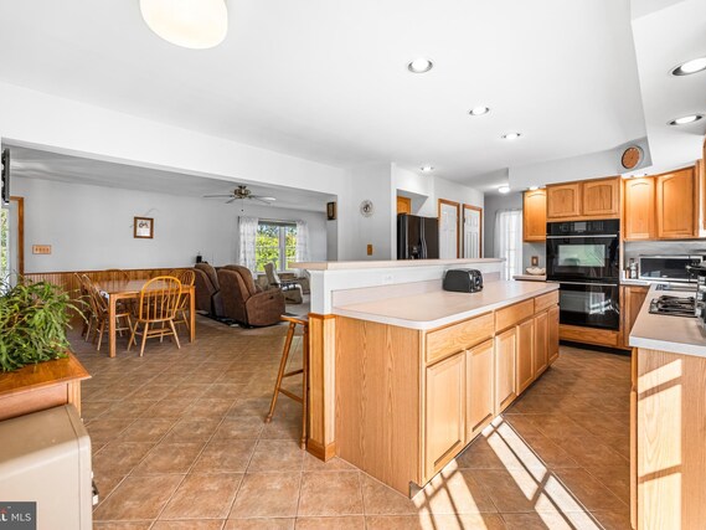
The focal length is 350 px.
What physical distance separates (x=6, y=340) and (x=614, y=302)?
5.13 meters

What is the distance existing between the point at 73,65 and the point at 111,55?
1.14 ft

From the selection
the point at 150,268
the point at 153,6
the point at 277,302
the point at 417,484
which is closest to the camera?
the point at 153,6

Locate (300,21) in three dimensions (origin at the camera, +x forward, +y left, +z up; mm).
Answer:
(1819, 273, 1271)

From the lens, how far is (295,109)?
2963mm

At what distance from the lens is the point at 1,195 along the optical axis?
2.56m

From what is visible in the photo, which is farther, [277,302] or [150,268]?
[150,268]

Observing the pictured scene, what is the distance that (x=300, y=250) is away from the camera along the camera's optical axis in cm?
934

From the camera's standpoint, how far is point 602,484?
1.82 m

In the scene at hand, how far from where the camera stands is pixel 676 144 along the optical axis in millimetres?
2916

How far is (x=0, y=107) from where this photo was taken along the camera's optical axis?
2475 millimetres

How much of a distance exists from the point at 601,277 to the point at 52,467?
491 cm

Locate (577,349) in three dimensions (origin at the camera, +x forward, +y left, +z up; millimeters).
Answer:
(4308, -2739, -1029)

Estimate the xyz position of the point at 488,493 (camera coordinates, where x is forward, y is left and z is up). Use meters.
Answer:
(1.76, -0.68, -1.14)

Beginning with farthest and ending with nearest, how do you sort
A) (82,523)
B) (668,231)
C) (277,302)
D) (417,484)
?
(277,302)
(668,231)
(417,484)
(82,523)

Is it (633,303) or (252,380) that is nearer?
(252,380)

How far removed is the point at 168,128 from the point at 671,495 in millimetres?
4159

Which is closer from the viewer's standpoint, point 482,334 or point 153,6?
point 153,6

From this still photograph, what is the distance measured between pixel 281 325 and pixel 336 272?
381cm

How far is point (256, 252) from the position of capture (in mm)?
8462

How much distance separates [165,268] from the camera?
7058 mm

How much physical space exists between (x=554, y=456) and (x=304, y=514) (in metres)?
1.48

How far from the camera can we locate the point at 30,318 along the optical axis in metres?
1.36
